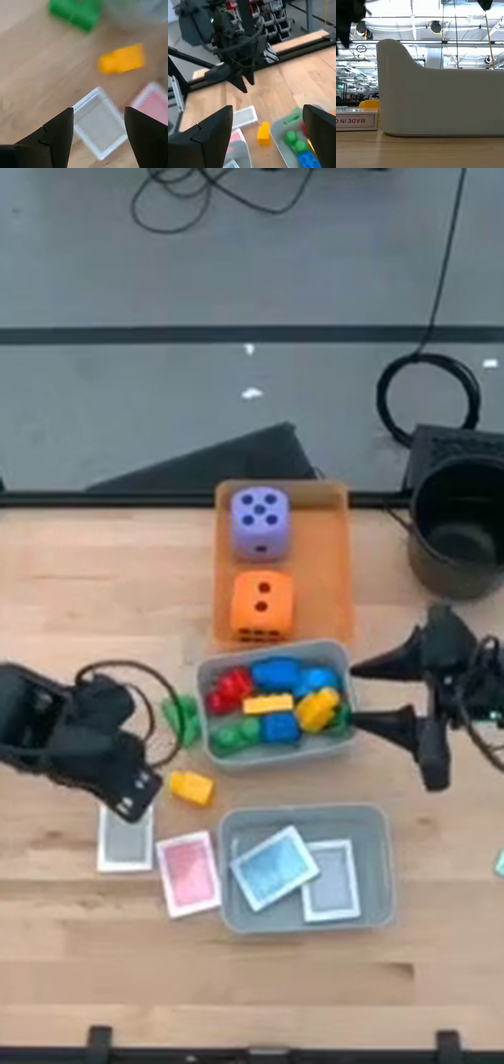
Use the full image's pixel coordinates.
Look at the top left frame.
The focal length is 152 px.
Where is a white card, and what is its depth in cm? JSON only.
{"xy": [100, 123], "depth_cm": 21.9}
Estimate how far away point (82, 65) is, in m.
0.23
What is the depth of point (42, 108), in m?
0.22
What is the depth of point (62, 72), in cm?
22.1
